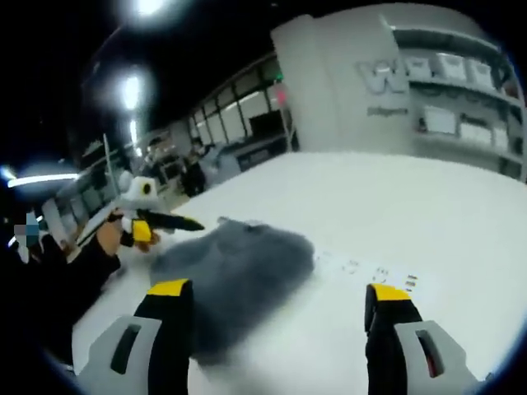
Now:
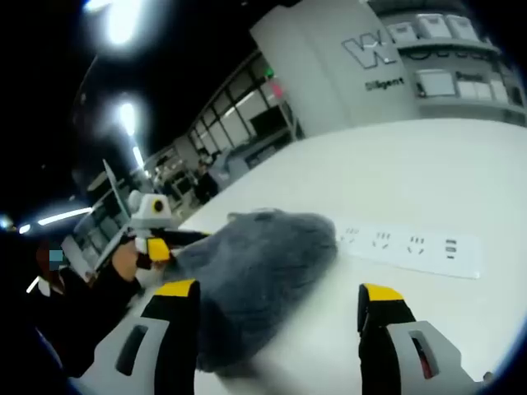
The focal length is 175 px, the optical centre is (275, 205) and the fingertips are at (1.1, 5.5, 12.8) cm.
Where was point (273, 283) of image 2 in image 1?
[257, 290]
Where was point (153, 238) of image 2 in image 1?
[138, 219]
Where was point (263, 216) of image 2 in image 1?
[253, 228]
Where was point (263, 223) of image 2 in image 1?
[252, 234]
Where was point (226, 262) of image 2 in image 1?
[215, 265]
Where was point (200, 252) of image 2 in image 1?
[190, 251]
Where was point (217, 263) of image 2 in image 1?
[207, 264]
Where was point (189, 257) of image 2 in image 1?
[179, 254]
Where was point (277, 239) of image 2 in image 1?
[264, 251]
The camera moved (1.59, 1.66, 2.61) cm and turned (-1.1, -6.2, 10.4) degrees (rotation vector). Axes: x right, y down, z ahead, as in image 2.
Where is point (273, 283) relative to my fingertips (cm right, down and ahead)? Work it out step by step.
Same point in image 1: (257, 290)
Lens distortion: small
With the camera's turn undone = (257, 290) rotated by (1.1, 6.2, -10.4) degrees = (291, 286)
Parallax in x = 291 - 273 = 18 px
Pixels from centre = 291 - 275 = 16 px
Depth = (focal length * move right - pixels from centre * move ahead) / parallax = (175 * 1.59 - 16 * 2.61) / 18 = (278.25 - 41.76) / 18 = 236.49 / 18 = 13.1 cm
Right of the camera ≈ -0.2 cm
Down from the camera ≈ 6.3 cm
Offset = (right, down, depth) - fingertips = (-0.2, 6.3, 13.1) - (1.1, 5.5, 12.8) = (-1.3, 0.8, 0.3) cm
Between the fingers? yes
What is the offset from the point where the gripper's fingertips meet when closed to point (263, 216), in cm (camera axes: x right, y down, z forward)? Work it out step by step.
Same point in image 1: (253, 228)
Lens distortion: small
With the camera's turn undone = (253, 228) rotated by (1.1, 6.2, -10.4) degrees = (276, 226)
Parallax in x = 276 - 263 = 13 px
Pixels from centre = 276 - 275 = 1 px
Depth = (focal length * move right - pixels from centre * move ahead) / parallax = (175 * 1.59 - 1 * 2.61) / 13 = (278.25 - 2.61) / 13 = 275.64 / 13 = 21.2 cm
Right of the camera = (x - centre x) * depth / focal length = (263 - 275) * 21.2 / 175 = -1.5 cm
Down from the camera = (y - centre y) * depth / focal length = (216 - 205) * 21.2 / 175 = 1.3 cm
Offset = (right, down, depth) - fingertips = (-1.5, 1.3, 21.2) - (1.1, 5.5, 12.8) = (-2.6, -4.2, 8.4) cm
Between the fingers? no
